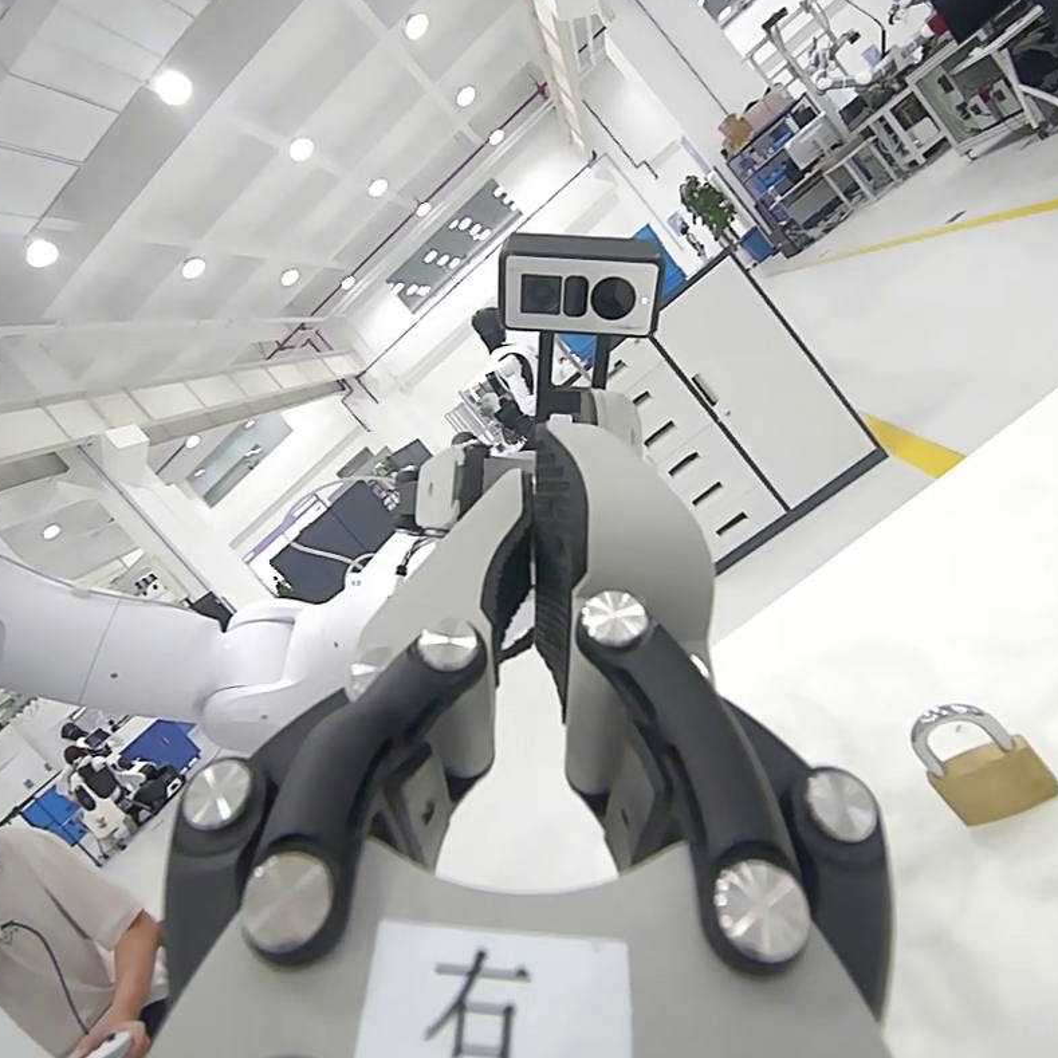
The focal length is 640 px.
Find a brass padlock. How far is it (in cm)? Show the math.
Position in the image: (1005, 778)
Edges: (937, 707), (1018, 813)
Apparent size = √((1018 − 937)² + (813 − 707)²) = 133 px
True size ≈ 5.8 cm
Depth = focal length × true size ÷ apparent size = 640 × 5.8 ÷ 133 = 27.9 cm
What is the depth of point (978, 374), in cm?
221.9
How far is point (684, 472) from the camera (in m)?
2.280
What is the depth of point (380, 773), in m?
0.073
